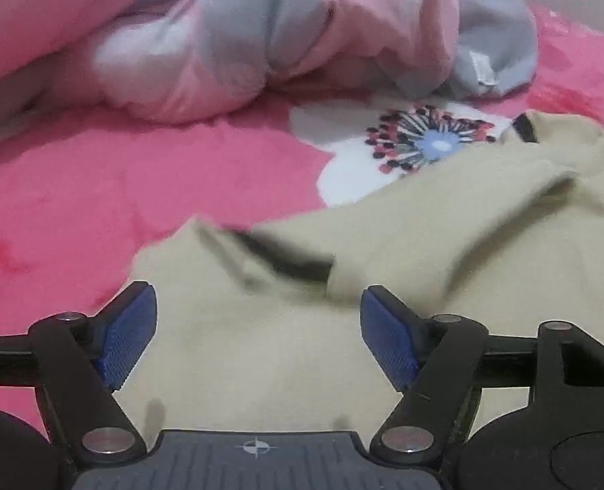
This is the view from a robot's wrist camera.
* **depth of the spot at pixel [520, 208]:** 28.2 centimeters
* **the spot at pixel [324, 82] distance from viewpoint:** 45.6 centimeters
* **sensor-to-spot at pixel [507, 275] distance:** 27.1 centimeters
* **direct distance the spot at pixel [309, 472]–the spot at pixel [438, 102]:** 44.8 centimeters
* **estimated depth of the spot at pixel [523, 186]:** 29.2 centimeters
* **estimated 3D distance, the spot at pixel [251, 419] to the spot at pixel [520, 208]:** 19.3 centimeters
